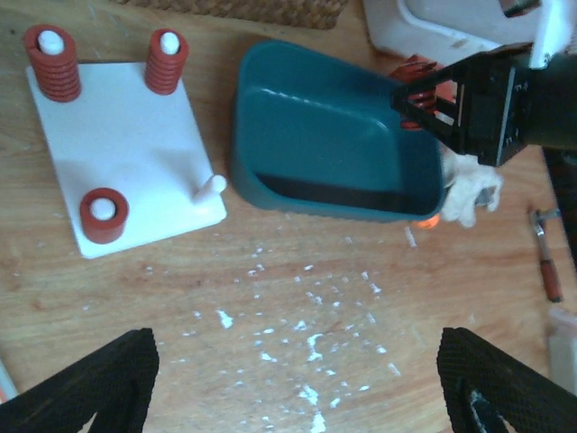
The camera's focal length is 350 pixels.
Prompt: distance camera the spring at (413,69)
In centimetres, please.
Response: 44 cm.

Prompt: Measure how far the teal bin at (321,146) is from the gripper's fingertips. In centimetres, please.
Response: 33 cm.

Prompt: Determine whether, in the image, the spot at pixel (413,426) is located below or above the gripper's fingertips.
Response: Below.

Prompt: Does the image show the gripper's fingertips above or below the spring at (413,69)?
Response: Below.

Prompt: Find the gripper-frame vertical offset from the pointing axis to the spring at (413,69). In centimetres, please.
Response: Up 5 cm.

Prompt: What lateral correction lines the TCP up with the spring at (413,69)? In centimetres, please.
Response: Right 15 cm.

